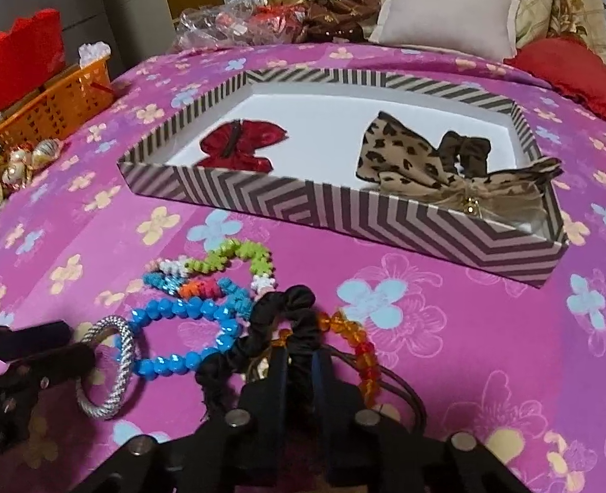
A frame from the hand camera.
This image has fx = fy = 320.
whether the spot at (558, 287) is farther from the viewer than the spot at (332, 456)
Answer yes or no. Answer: Yes
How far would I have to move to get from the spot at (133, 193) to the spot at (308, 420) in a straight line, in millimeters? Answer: Somewhere around 237 millimeters.
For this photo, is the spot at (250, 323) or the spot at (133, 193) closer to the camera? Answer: The closer one is the spot at (250, 323).
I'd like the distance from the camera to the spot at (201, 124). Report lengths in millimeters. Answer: About 308 millimeters.
